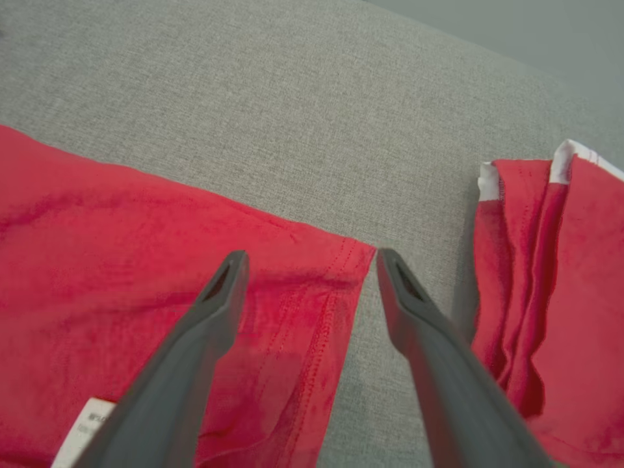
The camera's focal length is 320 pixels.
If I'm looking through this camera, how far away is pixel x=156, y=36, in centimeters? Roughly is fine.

Somewhere near 20 centimeters.

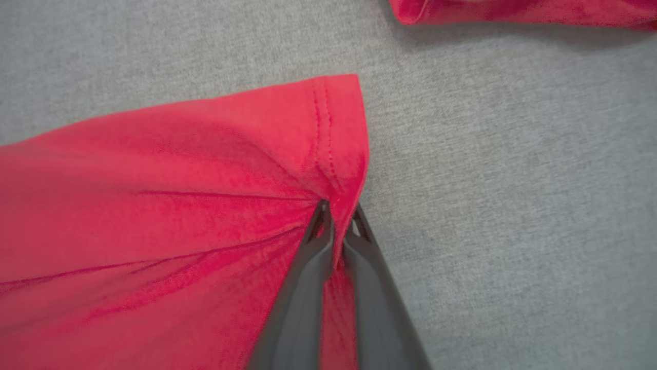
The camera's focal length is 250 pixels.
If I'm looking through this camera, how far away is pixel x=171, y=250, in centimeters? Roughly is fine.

Somewhere near 11 centimeters.

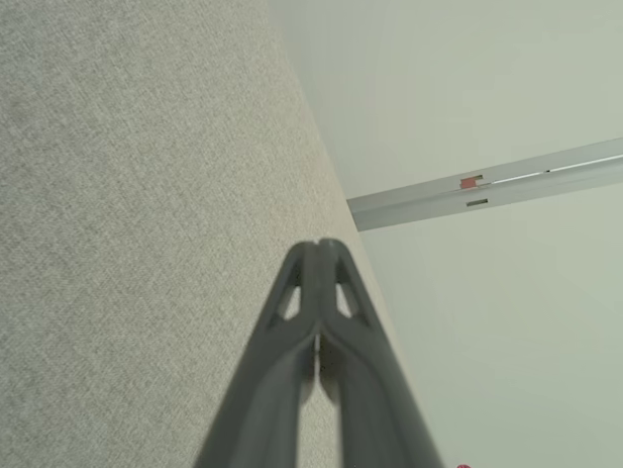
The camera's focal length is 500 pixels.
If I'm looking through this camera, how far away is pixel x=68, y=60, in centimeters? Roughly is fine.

Somewhere near 19 centimeters.

